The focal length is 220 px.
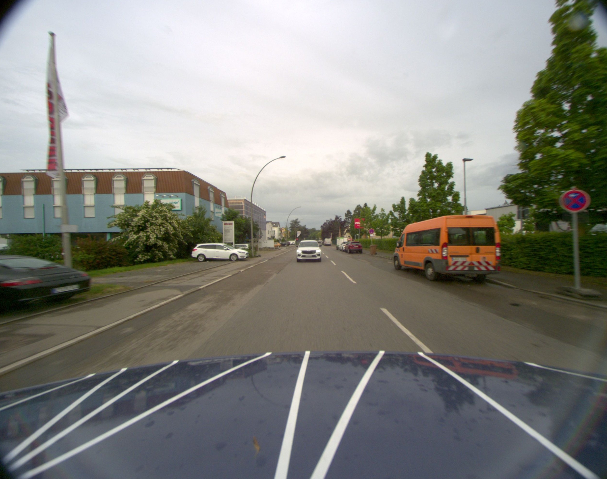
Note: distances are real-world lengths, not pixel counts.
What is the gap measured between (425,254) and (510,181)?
196 inches

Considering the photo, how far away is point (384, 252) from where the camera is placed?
27643mm

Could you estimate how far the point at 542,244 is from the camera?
8801 millimetres

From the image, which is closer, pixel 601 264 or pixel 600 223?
pixel 601 264

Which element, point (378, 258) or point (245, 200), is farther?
point (245, 200)

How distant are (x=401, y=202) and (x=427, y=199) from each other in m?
6.00

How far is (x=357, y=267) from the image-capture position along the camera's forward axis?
14022 millimetres

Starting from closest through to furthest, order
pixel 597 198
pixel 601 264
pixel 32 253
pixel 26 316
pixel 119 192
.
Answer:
pixel 26 316, pixel 601 264, pixel 597 198, pixel 32 253, pixel 119 192

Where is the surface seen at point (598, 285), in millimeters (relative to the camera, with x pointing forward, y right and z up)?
(6945, 9630, -1510)

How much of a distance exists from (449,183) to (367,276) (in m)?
12.2

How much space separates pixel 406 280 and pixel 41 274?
11.5 meters

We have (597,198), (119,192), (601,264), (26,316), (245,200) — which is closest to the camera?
(26,316)

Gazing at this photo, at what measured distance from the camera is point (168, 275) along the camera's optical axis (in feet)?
35.2

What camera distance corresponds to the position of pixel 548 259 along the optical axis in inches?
336

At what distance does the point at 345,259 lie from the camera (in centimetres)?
2045

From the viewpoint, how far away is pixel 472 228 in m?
7.64

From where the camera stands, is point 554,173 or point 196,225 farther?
point 196,225

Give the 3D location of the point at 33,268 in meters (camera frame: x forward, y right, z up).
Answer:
(5.47, -6.54, -0.71)

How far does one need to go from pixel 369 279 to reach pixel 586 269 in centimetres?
732

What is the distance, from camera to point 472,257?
24.9 ft

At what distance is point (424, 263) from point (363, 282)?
8.94ft

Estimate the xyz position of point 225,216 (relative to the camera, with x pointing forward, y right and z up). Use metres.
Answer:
(33.94, -11.86, 3.45)

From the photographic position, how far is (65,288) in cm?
536
